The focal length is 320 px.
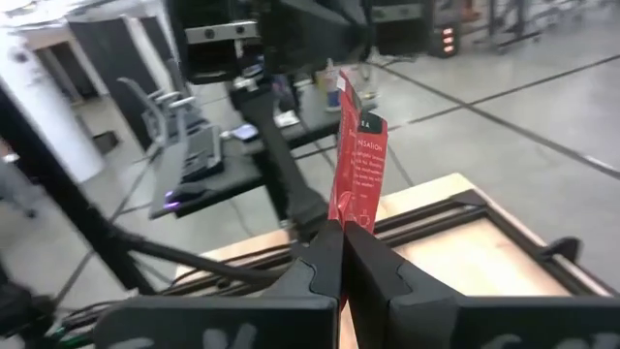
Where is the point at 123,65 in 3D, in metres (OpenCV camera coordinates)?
(-2.091, -1.233, 3.465)

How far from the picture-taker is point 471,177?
7.048ft

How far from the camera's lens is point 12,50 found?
3.295m

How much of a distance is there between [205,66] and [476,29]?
552.4 centimetres

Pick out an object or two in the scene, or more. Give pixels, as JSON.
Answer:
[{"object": "red sachet", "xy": [357, 170]}]

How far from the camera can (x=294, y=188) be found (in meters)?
0.613

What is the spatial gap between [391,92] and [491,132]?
162.2 centimetres

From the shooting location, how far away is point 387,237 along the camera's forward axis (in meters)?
0.681

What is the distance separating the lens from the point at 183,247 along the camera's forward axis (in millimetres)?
2271

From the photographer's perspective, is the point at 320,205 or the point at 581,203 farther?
the point at 581,203

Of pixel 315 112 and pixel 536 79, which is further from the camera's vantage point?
pixel 536 79

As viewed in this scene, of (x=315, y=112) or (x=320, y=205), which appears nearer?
(x=320, y=205)

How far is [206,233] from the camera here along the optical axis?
92.82 inches

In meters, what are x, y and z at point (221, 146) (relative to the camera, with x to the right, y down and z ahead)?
(-0.350, -0.114, 1.223)

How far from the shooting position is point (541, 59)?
355.5cm

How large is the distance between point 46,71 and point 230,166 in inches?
154.80

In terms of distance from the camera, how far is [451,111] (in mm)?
3083

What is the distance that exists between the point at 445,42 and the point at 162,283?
514.2 centimetres
